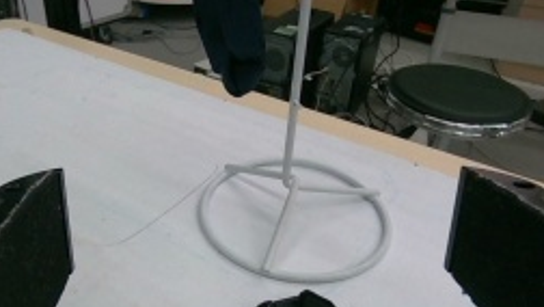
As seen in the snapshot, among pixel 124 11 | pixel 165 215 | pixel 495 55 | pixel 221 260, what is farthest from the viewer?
pixel 124 11

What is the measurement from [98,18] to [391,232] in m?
2.54

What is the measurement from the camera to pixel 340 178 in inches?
15.48

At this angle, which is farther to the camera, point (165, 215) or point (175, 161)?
point (175, 161)

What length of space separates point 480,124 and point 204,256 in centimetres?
91.7

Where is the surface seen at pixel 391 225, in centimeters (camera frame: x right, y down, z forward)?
(8.4, 5.2, 34.7)

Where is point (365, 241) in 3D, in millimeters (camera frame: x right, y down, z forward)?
(63, 61, 332)

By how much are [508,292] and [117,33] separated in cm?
282.8

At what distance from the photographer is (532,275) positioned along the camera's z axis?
0.271ft

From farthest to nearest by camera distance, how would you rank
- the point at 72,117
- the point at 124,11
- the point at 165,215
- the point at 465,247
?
the point at 124,11 > the point at 72,117 > the point at 165,215 > the point at 465,247

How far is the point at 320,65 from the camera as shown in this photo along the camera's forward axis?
1.83 metres

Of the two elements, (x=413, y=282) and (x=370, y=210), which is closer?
(x=413, y=282)

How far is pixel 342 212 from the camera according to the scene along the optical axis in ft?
1.17

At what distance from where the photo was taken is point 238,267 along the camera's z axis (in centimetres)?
29.7

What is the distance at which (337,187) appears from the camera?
1.261 ft

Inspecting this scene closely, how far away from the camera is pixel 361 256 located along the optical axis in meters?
0.32

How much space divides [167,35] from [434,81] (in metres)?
1.87

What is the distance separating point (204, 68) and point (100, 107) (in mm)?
1444

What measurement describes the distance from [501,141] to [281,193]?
1.72m

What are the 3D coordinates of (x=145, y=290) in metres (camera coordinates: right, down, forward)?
(-0.076, 0.082, 0.271)

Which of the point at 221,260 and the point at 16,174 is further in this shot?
the point at 16,174

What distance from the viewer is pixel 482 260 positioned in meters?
0.10

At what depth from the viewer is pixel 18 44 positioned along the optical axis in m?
0.60
